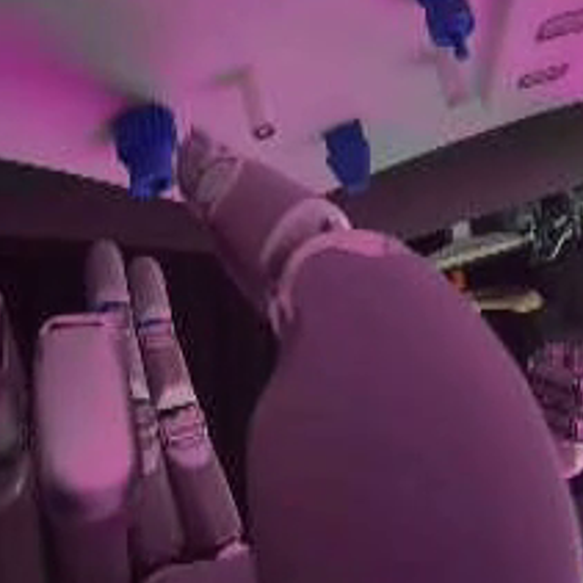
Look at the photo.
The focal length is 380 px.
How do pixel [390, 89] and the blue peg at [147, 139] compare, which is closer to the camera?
the blue peg at [147, 139]
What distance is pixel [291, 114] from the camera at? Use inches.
5.9in
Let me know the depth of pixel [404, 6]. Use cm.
10.3cm
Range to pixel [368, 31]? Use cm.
11.2cm
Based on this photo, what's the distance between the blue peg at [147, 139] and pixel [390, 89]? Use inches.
4.0in
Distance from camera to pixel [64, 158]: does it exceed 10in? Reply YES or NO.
NO
